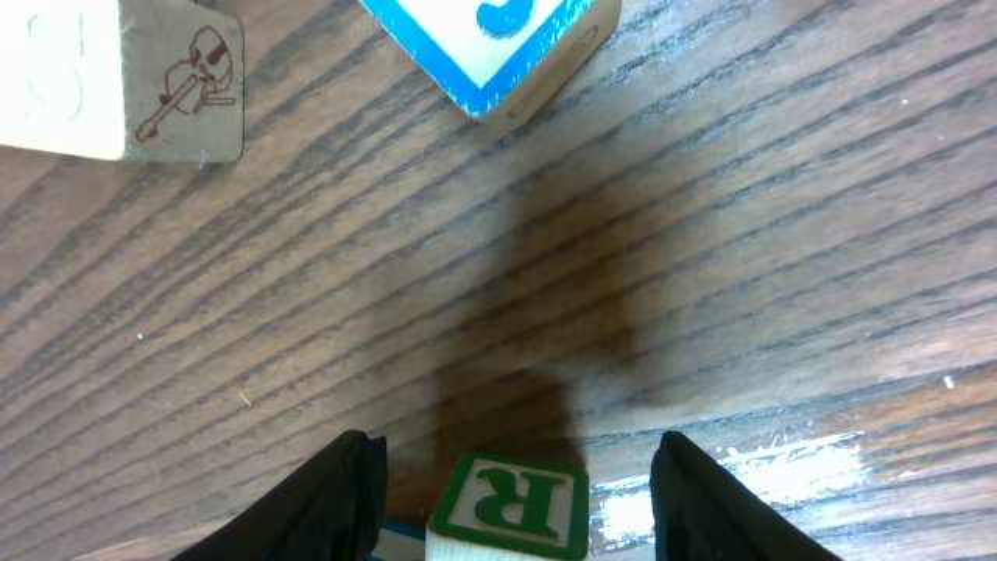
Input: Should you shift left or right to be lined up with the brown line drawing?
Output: left
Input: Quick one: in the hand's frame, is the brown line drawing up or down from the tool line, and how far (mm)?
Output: 66 up
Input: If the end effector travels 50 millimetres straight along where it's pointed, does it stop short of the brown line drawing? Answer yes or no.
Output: No
